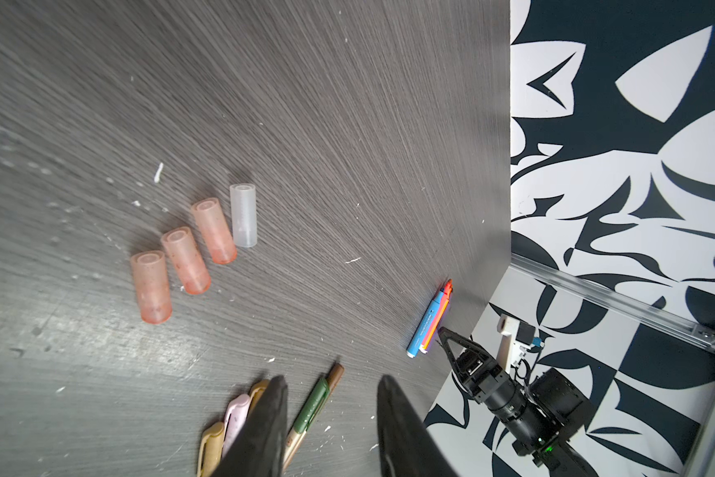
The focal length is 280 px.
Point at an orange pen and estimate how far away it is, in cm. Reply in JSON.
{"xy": [447, 287], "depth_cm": 48.1}
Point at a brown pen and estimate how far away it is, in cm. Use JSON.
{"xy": [338, 369], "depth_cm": 32.0}
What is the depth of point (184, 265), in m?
0.156
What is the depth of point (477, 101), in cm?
34.8
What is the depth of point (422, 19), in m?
0.234
